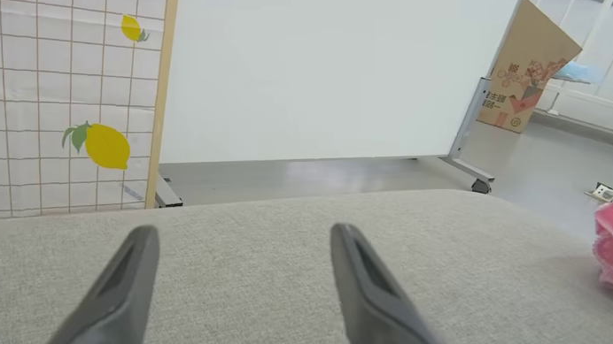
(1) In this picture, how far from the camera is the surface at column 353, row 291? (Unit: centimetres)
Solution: Depth: 8.8 centimetres.
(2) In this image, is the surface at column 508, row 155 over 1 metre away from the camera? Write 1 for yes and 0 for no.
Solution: 1
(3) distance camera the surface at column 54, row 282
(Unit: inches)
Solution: 8.0 inches or so.
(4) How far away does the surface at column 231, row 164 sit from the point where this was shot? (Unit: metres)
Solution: It's roughly 1.178 metres from the lens.
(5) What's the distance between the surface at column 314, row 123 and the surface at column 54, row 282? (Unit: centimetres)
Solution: Around 99.8 centimetres, point to point.
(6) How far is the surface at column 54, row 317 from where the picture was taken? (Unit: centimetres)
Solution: 18.2 centimetres from the camera.
